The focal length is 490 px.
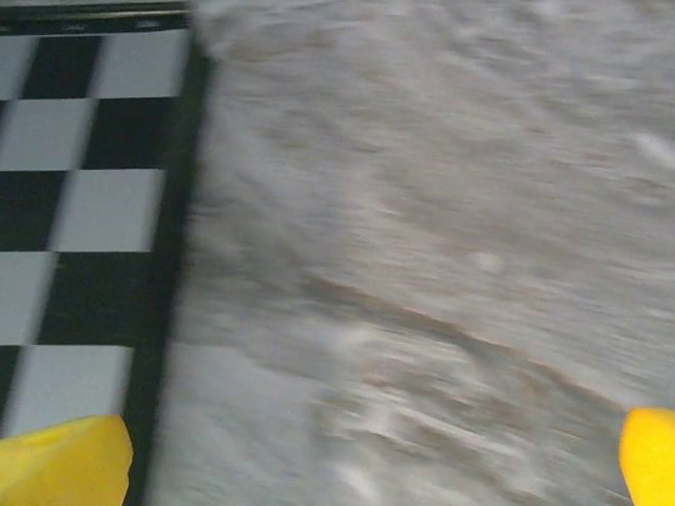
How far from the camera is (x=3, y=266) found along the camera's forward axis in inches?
8.40

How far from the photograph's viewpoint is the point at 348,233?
0.815 feet

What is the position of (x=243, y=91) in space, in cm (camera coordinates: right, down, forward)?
(-5.4, -9.4, 28.8)

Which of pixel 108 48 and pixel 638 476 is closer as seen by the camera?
pixel 638 476

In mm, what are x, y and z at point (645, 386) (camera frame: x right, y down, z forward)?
(136, 59, 207)

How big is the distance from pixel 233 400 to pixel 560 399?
0.146 meters

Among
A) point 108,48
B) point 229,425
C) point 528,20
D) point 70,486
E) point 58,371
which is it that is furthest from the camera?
point 528,20

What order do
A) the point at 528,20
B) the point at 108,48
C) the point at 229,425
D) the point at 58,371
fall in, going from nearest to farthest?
the point at 58,371 < the point at 229,425 < the point at 108,48 < the point at 528,20

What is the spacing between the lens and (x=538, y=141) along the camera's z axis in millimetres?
257

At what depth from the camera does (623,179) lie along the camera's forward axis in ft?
0.803

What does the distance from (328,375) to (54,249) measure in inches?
5.11

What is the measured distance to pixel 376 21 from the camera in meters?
0.299

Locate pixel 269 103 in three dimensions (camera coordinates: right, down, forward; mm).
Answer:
(-39, -86, 283)

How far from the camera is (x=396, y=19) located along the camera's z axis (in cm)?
29.8

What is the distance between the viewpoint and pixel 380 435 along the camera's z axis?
212mm

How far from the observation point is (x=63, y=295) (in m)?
0.206

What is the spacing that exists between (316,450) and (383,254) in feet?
0.313

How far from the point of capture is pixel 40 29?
10.35 inches

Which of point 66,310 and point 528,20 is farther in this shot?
point 528,20

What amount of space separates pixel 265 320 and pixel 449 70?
0.175m

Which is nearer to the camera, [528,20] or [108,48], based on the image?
[108,48]

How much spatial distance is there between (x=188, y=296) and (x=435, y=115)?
0.162 meters

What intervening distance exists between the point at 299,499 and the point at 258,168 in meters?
0.164
